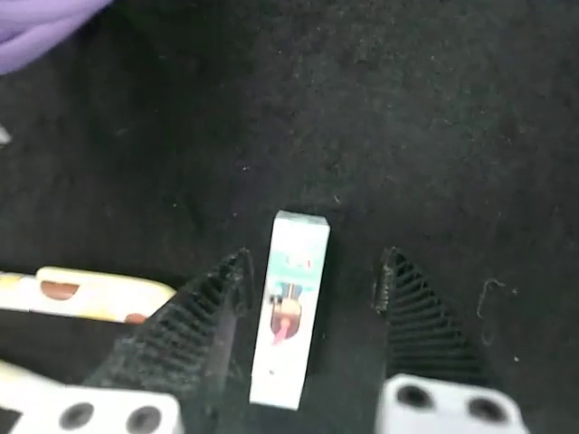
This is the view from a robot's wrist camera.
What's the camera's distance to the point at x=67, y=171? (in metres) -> Around 0.142 m.
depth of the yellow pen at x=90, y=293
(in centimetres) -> It's roughly 14.1 cm from the lens.
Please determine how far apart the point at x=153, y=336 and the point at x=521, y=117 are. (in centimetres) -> Close to 12.7 cm.
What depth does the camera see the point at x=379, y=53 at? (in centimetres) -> About 13.1 cm.
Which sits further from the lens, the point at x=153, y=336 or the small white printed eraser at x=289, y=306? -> The small white printed eraser at x=289, y=306 lies farther out.
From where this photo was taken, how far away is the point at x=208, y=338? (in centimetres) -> Somewhere near 9.9 cm.
